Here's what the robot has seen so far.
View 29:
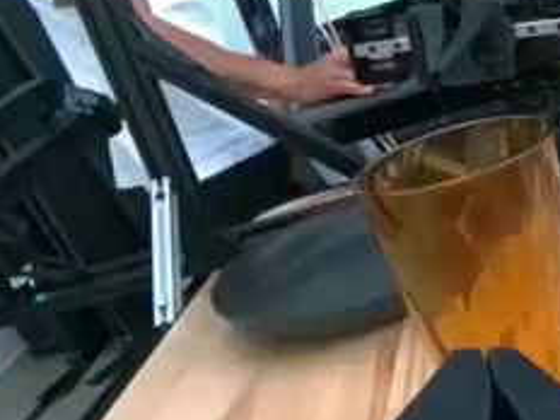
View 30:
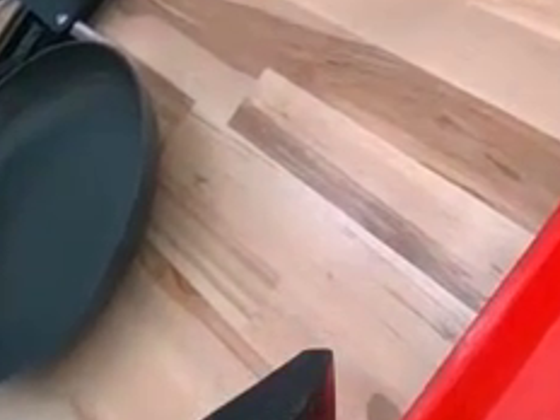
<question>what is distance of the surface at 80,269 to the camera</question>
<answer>55.3 centimeters</answer>
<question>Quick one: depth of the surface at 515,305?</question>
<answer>31.9 centimeters</answer>
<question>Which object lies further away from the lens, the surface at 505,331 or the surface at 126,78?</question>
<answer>The surface at 126,78</answer>
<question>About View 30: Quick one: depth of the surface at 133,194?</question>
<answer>50.8 centimeters</answer>
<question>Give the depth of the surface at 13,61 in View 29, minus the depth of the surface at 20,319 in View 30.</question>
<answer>261.9 centimeters</answer>
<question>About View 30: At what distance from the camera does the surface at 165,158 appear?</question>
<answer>55.0 centimeters</answer>
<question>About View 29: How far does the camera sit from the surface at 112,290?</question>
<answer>88.9 centimeters</answer>
